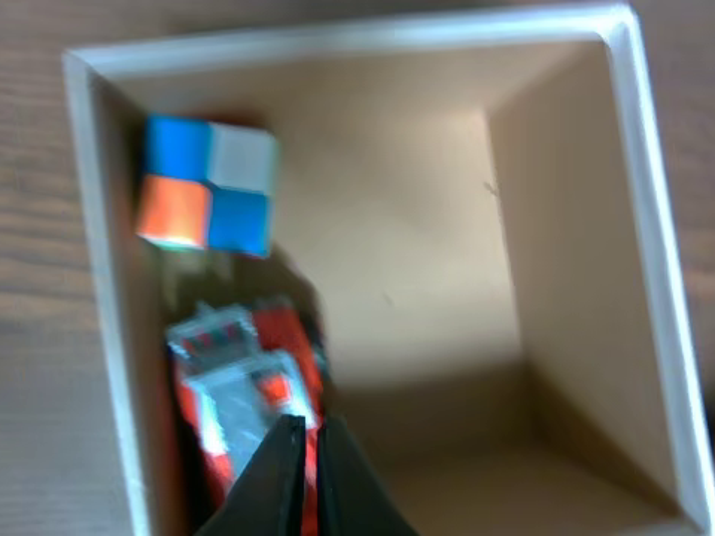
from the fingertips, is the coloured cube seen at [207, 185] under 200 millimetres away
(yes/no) yes
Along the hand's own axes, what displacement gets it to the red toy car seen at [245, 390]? 19 millimetres to the left, 37 millimetres down, 59 millimetres forward
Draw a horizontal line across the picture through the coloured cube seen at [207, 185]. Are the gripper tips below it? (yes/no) yes
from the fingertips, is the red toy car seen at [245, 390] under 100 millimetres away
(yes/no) yes
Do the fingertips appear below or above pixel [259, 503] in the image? above
